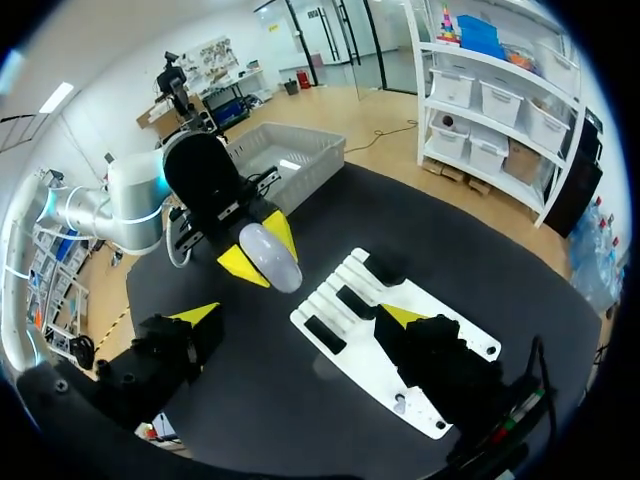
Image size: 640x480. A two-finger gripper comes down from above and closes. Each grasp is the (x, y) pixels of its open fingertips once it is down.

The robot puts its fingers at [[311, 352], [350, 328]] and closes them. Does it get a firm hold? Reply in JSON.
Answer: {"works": true}

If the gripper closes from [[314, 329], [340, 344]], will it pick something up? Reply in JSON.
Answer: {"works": false, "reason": "too_narrow"}

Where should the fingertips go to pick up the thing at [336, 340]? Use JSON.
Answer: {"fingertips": [[316, 347], [338, 325]]}

